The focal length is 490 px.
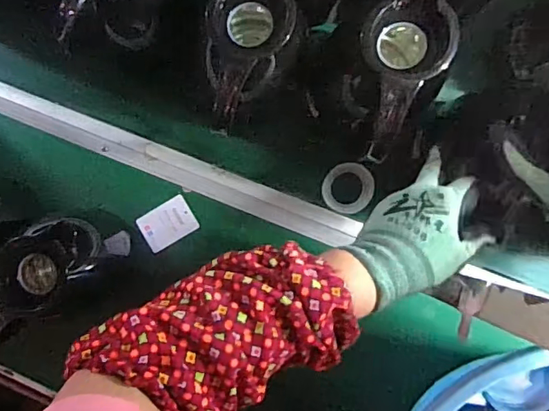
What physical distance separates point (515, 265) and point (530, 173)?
0.836ft

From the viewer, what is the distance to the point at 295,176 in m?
0.621

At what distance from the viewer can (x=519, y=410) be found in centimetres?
58.3

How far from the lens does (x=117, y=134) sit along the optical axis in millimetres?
615

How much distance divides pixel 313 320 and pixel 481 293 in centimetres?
13.6

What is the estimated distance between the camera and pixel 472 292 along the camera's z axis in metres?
0.424

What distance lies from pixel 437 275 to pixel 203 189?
0.295m

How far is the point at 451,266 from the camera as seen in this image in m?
0.429

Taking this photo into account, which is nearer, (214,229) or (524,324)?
(524,324)

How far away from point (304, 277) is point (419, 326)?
0.333m

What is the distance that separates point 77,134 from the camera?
0.604 metres

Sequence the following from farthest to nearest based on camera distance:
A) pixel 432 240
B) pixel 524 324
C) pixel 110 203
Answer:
pixel 110 203 → pixel 432 240 → pixel 524 324

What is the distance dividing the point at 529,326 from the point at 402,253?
3.83 inches

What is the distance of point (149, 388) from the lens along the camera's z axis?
303 millimetres

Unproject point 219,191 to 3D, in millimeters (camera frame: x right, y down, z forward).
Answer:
(-72, -17, 613)

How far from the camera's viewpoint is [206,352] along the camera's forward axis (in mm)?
337

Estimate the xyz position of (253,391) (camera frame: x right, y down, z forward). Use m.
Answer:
(-0.017, 0.134, 0.356)

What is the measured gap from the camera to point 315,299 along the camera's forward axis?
368 millimetres

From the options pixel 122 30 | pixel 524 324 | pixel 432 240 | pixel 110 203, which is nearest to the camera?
pixel 524 324

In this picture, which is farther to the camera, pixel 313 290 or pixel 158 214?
pixel 158 214

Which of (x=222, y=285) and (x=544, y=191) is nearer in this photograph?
(x=222, y=285)

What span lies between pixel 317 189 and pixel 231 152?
0.115 metres

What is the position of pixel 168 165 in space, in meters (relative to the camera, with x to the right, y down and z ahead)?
(-0.137, -0.050, 0.610)
